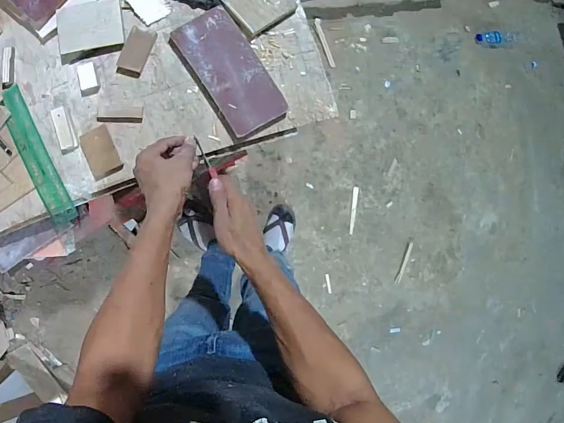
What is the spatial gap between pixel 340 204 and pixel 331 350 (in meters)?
0.985

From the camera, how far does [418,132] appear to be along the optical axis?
1372 mm

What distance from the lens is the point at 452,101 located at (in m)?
1.376

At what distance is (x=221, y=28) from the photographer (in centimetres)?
50.5

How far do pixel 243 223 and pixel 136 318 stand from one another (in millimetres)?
202

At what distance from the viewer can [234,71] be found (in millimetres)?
523

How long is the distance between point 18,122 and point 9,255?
0.274 m

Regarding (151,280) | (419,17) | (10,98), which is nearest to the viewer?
(151,280)

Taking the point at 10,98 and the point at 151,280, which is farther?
the point at 10,98

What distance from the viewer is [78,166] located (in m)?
0.519

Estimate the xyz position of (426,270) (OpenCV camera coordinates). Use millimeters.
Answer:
(635, 231, 1506)

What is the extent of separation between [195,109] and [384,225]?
1033mm

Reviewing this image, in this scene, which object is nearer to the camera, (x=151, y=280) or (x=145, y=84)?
(x=151, y=280)

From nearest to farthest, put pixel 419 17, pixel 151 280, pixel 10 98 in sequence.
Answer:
pixel 151 280 < pixel 10 98 < pixel 419 17

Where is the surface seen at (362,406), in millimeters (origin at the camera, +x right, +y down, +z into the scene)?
(100, 209, 367)

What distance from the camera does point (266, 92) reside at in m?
0.536

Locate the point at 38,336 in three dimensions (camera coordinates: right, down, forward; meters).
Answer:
(-1.034, 0.527, 1.272)

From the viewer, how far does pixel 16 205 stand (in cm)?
50.8

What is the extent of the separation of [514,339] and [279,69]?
201.5cm

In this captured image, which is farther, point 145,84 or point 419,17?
point 419,17

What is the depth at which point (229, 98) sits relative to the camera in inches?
20.81

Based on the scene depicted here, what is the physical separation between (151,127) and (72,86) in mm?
150

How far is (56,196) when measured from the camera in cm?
52.2
